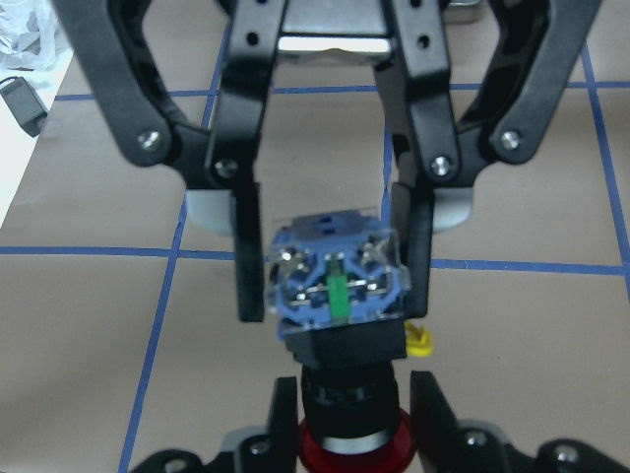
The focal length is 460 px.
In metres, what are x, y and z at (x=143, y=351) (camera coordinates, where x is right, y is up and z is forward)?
(-0.186, -0.122, 0.480)

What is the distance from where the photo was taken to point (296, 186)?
0.542 m

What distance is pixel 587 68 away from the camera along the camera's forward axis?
565 millimetres

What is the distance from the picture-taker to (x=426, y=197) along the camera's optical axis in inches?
5.01

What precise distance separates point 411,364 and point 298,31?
0.388 meters

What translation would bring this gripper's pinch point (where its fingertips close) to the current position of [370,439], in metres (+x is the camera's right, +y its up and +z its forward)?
(0.003, -0.002, -0.025)

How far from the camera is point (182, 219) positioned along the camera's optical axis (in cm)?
54.3

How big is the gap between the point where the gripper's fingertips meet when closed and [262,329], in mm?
325

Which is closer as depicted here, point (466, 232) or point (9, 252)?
point (466, 232)

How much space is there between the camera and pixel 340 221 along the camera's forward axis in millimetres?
136

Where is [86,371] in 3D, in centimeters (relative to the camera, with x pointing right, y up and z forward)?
(-24.6, -14.4, 47.9)

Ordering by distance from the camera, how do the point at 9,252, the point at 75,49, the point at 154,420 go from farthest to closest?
the point at 9,252, the point at 154,420, the point at 75,49

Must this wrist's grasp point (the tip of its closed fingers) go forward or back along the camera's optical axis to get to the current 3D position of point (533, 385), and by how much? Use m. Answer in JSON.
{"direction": "forward", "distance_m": 0.261}

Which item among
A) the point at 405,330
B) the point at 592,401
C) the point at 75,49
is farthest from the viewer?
the point at 592,401

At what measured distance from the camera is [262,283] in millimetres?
124

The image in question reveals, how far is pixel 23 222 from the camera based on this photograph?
57.0cm

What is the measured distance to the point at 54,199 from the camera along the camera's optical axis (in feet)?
1.898

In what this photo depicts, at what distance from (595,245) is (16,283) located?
64.7 cm

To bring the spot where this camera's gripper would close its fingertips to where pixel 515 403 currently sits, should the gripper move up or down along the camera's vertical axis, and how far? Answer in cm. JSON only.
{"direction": "down", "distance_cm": 9.5}

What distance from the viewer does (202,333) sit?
1.577 feet

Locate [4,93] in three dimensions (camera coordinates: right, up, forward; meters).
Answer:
(-0.460, 0.208, 0.661)

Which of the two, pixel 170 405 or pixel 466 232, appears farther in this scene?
pixel 466 232

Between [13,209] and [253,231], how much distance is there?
1.945 feet

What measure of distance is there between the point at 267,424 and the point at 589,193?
49.1cm

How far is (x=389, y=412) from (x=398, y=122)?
86 millimetres

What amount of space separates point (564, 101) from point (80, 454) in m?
0.659

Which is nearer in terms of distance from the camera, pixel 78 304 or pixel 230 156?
pixel 230 156
